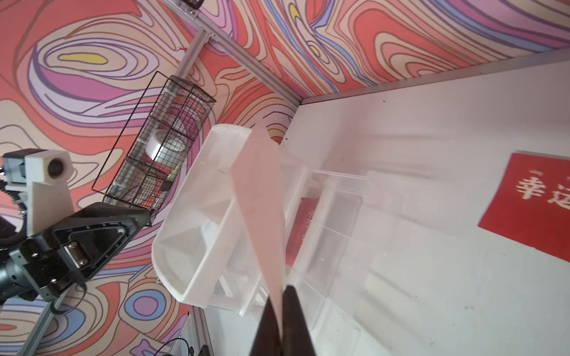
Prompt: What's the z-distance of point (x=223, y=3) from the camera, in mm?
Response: 614 mm

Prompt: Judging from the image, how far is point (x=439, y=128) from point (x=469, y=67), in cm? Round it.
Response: 12 cm

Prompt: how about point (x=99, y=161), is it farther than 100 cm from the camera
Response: Nope

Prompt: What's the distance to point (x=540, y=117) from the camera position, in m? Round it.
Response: 0.28 m

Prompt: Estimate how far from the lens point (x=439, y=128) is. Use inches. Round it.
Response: 15 in

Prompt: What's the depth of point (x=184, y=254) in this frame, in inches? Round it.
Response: 17 in

